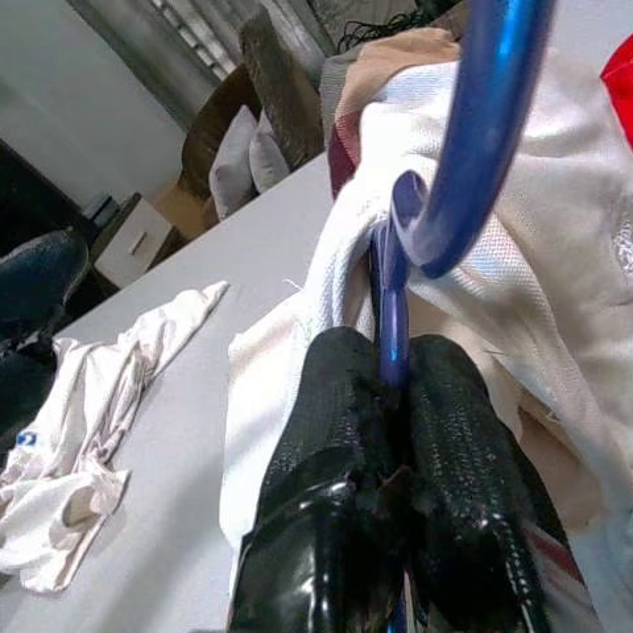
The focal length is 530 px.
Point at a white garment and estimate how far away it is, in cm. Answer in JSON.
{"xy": [57, 491], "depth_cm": 53.1}
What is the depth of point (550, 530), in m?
0.061
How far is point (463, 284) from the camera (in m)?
0.111
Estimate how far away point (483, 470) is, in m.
0.061
